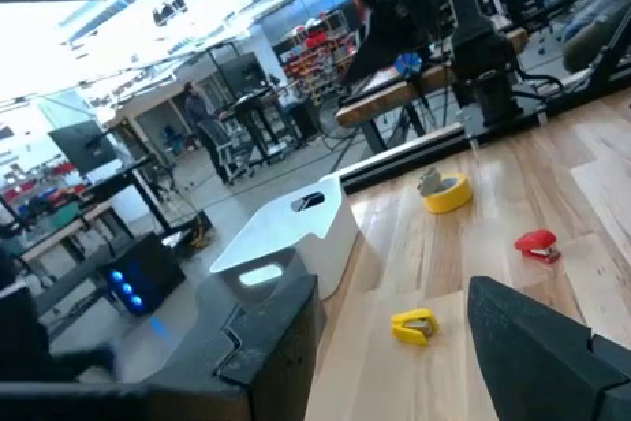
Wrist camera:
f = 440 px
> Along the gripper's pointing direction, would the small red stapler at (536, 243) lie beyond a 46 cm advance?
no
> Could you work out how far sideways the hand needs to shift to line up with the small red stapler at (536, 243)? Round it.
right by 15 cm
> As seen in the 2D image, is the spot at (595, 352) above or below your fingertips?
below
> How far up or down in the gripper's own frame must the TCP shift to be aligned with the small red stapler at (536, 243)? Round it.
down by 9 cm
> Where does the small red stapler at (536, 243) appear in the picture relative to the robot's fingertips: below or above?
above
